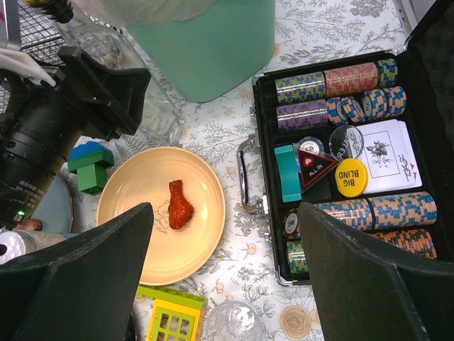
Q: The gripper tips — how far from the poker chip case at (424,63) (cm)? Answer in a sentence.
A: It's 36.5 centimeters.
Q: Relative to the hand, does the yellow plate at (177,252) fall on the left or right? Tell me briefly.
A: Left, as far as I can tell.
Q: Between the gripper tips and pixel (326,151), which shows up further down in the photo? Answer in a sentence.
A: In the photo, the gripper tips appear further down.
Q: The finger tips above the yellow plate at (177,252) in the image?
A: Yes.
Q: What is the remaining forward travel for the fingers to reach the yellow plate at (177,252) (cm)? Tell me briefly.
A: 8.9 centimeters.
